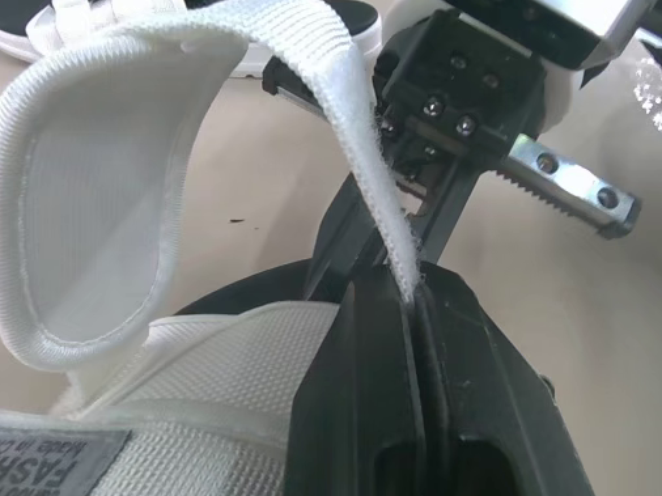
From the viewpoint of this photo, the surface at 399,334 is sixty-eight millimetres away.
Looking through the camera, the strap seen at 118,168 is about ninety-eight millimetres away.
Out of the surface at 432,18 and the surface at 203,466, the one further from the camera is the surface at 432,18.
